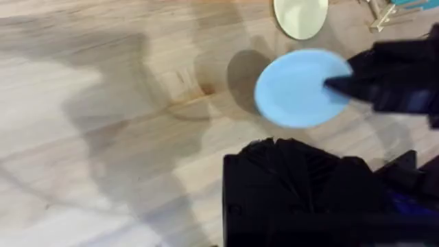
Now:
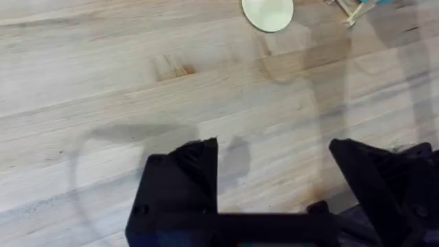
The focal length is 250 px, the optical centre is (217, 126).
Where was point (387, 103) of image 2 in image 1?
[391, 115]
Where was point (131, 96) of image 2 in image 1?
[136, 128]
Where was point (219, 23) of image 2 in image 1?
[245, 27]
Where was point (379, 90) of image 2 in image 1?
hidden
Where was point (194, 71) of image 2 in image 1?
[213, 90]
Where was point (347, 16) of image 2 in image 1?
[376, 18]
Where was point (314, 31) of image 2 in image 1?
[341, 36]
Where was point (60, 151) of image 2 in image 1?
[46, 209]
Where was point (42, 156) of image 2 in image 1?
[20, 218]
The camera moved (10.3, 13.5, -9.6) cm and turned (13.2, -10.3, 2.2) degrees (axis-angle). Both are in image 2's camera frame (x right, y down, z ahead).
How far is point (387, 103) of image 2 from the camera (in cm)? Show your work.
In image 1: (391, 115)
Lens distortion: small
Without the rotation = (391, 115) rotated by (-13.2, 10.3, -2.2) degrees = (472, 167)
Shift in x = 472 - 387 = 85 px
Pixels from centre = 472 - 217 = 255 px
Depth = (focal length · move right - pixels from centre · move ahead) / shift = (250 · 10.3 - 255 · (-9.6)) / 85 = (2575 - (-2448)) / 85 = 5023 / 85 = 59.1 cm
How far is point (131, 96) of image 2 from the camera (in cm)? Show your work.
In image 1: (136, 128)
Lens distortion: small
Without the rotation = (136, 128) rotated by (-13.2, 10.3, -2.2) degrees = (183, 188)
Shift in y = 188 - 96 = 92 px
Pixels from centre = 188 - 126 = 62 px
Depth = (focal length · move down - pixels from centre · move ahead) / shift = (250 · 13.5 - 62 · (-9.6)) / 92 = (3375 - (-595.2)) / 92 = 3970.2 / 92 = 43.2 cm
